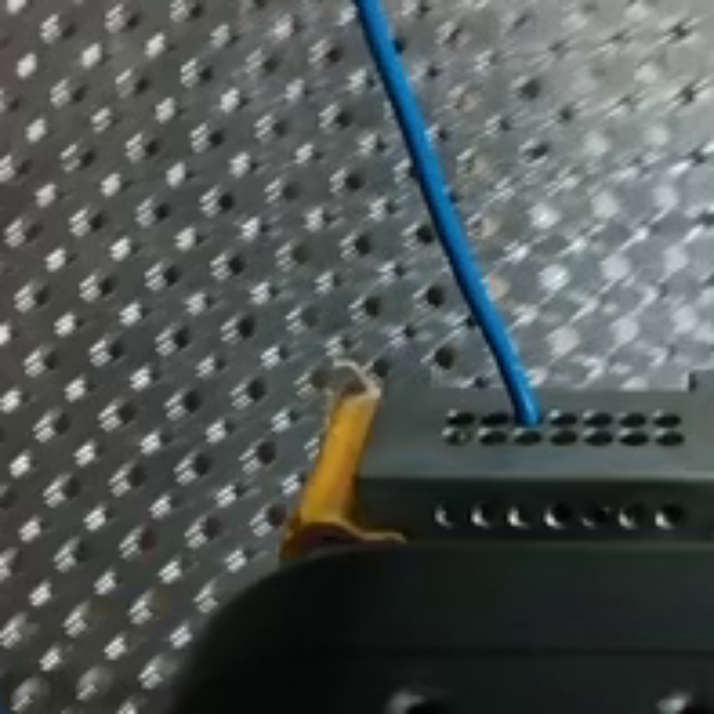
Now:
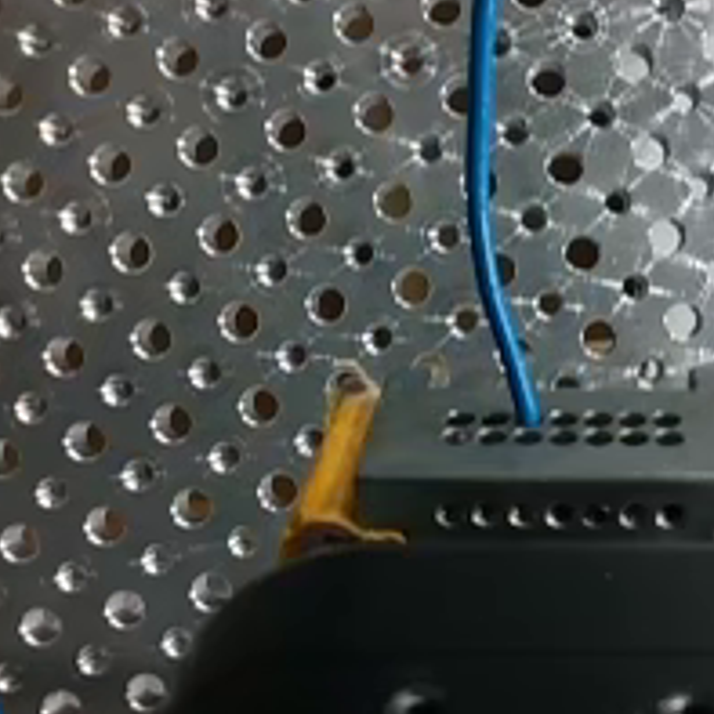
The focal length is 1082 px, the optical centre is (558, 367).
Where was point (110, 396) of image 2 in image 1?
[78, 390]
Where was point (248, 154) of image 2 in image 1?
[188, 218]
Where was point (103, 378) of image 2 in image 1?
[72, 378]
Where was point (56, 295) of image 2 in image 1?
[43, 314]
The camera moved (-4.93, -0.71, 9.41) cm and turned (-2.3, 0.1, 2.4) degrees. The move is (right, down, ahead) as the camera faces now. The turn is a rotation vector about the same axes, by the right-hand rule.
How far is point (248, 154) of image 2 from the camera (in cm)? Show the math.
Match in image 1: (188, 218)
Lens distortion: small
Without the rotation = (188, 218) rotated by (2.3, -0.1, -2.4) degrees = (177, 189)
Parallax in x = 177 - 248 = -71 px
Pixels from centre = 177 - 558 = -381 px
Depth = (focal length * move right - pixels from centre * move ahead) / parallax = (1082 * (-4.93) - (-381) * 9.41) / (-71) = (-5334.26 - (-3585.21)) / (-71) = -1749.05 / (-71) = 24.6 cm
